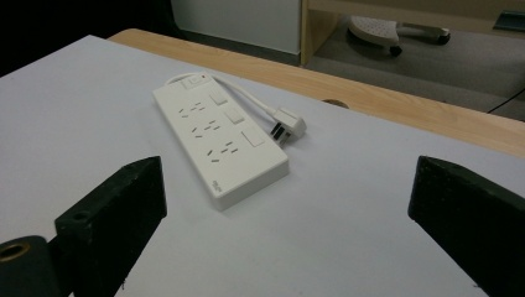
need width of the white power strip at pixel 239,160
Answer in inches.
3.3 in
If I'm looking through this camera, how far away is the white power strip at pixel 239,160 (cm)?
27.9 cm
